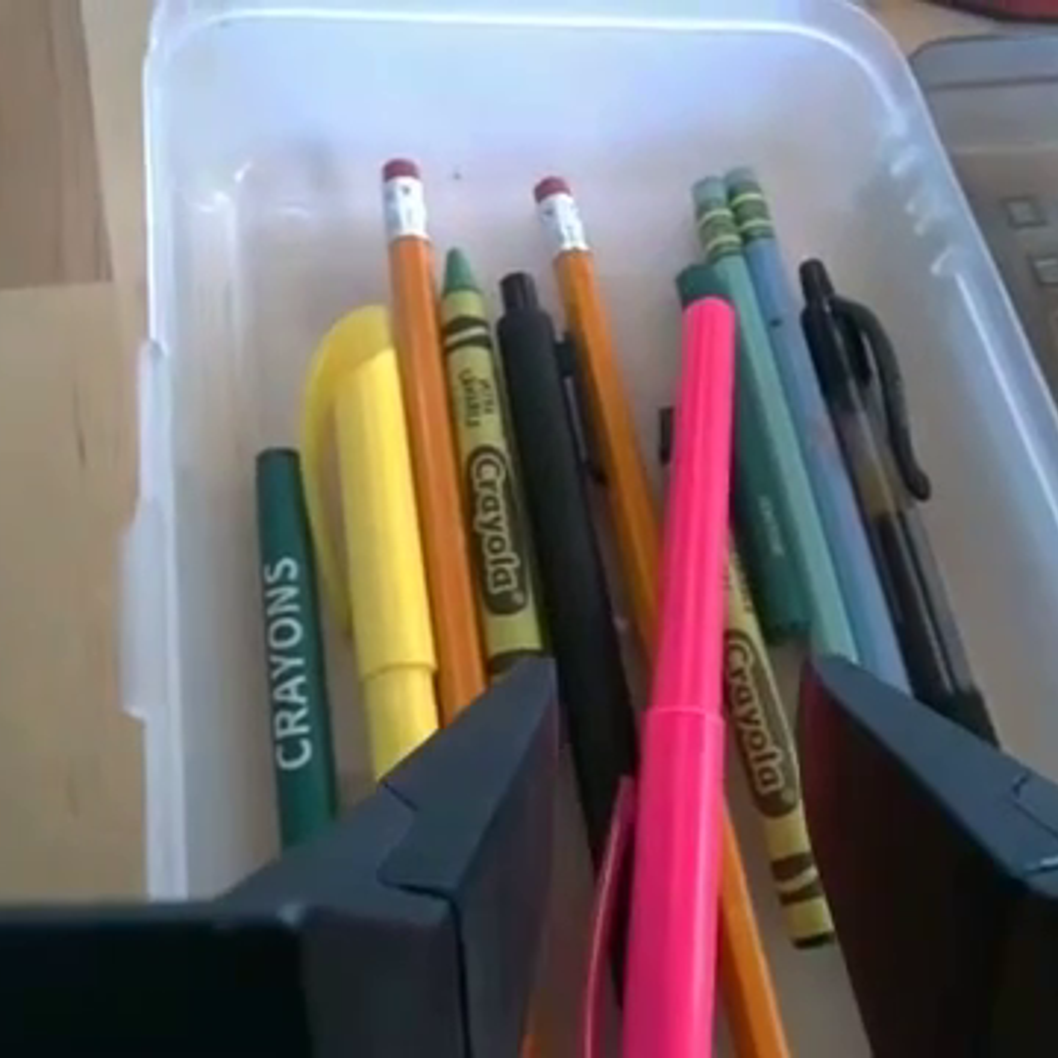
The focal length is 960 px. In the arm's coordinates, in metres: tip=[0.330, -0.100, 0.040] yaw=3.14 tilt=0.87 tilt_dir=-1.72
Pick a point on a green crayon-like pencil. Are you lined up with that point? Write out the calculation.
Green crayon-like pencil: at (286, 559)
Spot straight below the gripper: (610, 779)
Offset right in the picture ≈ -0.051 m
Offset up in the picture ≈ 0.032 m
Picture right, in the arm's axes = (cos(yaw), sin(yaw)) = (cos(3.14), sin(3.14)) = (-1.000, 0.002)
Picture up, in the arm's axes = (-sin(yaw), cos(yaw)) = (-0.002, -1.000)
Move = offset right × picture right + offset up × picture up = -0.051 × (-1.000, 0.002) + 0.032 × (-0.002, -1.000) = (0.051, -0.032) m
Target = tip + move = (0.330, -0.100) + (0.051, -0.032) = (0.381, -0.132) m
Length of the move = √(0.051² + (-0.032)²) = 0.060 m
Lined up (within 0.02 m)? 0.060 ≥ 0.02, so no
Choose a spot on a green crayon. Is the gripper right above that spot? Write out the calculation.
Green crayon: at (756, 518)
Spot straight below the gripper: (610, 779)
Offset right in the picture ≈ 0.026 m
Offset up in the picture ≈ 0.046 m
Picture right, in the arm's axes = (cos(yaw), sin(yaw)) = (cos(3.14), sin(3.14)) = (-1.000, 0.002)
Picture up, in the arm's axes = (-sin(yaw), cos(yaw)) = (-0.002, -1.000)
Move = offset right × picture right + offset up × picture up = 0.026 × (-1.000, 0.002) + 0.046 × (-0.002, -1.000) = (-0.026, -0.046) m
Target = tip + move = (0.330, -0.100) + (-0.026, -0.046) = (0.304, -0.146) m
Length of the move = √((-0.026)² + (-0.046)²) = 0.053 m
Lined up (within 0.02 m)? 0.053 ≥ 0.02, so no
